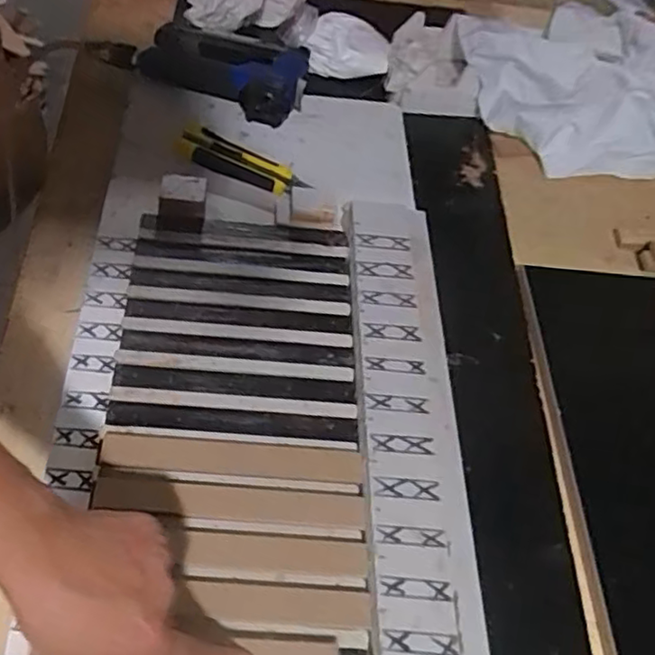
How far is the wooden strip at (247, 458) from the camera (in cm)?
45.2
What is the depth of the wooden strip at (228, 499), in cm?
43.2
